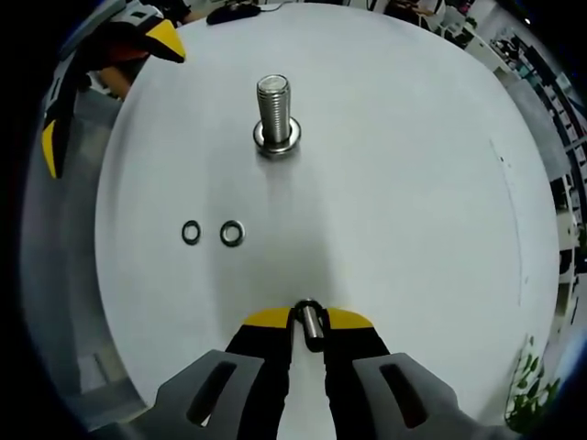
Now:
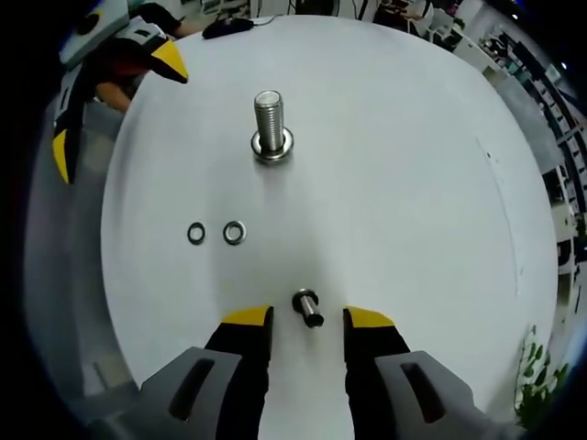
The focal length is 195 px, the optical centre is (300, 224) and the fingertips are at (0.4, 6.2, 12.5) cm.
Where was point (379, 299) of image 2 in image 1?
[380, 304]
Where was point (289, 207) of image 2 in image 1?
[294, 206]
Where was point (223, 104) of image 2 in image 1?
[225, 90]
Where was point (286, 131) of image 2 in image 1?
[293, 121]
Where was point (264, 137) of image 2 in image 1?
[268, 128]
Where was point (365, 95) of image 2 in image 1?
[377, 87]
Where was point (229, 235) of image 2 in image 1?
[226, 235]
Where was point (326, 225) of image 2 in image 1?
[335, 227]
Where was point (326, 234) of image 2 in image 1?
[335, 236]
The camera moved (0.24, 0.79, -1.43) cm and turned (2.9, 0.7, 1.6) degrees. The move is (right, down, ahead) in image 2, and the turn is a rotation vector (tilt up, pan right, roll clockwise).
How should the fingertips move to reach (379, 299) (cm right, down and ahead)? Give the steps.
Match in image 1: (380, 304)
Lens distortion: too large to triangulate
Depth by eye ≈ 14.5 cm
Right of the camera ≈ 6.6 cm
Down from the camera ≈ 6.3 cm
From the fingertips = (right, down, depth) − fingertips = (6.6, 6.3, 14.5) − (0.4, 6.2, 12.5) = (6.2, 0.1, 2.0) cm
Between the fingers? no
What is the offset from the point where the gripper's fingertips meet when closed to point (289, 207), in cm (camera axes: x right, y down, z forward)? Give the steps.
Match in image 1: (294, 206)
Lens distortion: small
With the camera's turn undone = (294, 206) rotated by (-2.9, -0.7, -1.6) degrees = (291, 216)
Shift in y = 216 − 207 = 9 px, too small to triangulate
Depth by eye ≈ 15.7 cm
Right of the camera = (x − centre x) × depth / focal length = (289 − 300) × 15.7 / 195 = -0.9 cm
Down from the camera = (y − centre y) × depth / focal length = (207 − 224) × 15.7 / 195 = -1.4 cm
From the fingertips = (right, down, depth) − fingertips = (-0.9, -1.4, 15.7) − (0.4, 6.2, 12.5) = (-1.3, -7.6, 3.2) cm
Between the fingers? no
